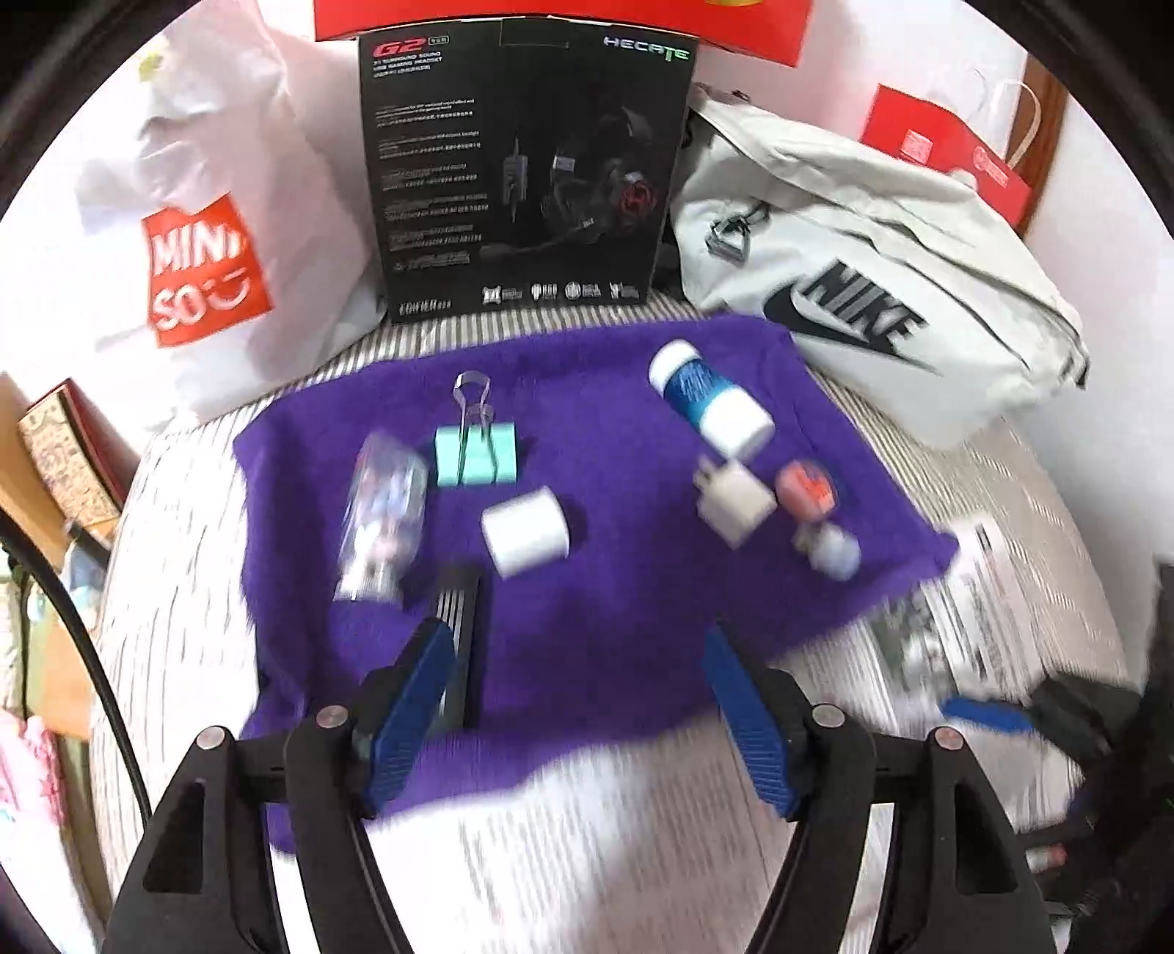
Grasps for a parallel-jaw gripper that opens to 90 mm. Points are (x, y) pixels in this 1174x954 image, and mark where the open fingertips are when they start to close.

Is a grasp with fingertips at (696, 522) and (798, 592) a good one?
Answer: No

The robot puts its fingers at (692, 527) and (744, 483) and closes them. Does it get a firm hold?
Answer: Yes

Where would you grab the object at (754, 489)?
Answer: [[685, 467], [757, 546]]

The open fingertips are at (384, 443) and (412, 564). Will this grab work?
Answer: No

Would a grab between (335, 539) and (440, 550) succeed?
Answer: Yes

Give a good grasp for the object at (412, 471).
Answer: [[332, 520], [453, 533]]

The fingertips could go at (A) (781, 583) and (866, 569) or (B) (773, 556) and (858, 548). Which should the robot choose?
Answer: B

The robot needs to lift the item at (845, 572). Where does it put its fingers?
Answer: [[756, 490], [840, 503]]

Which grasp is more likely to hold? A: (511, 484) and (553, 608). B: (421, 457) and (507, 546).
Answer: A

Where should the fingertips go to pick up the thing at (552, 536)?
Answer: [[514, 494], [546, 595]]

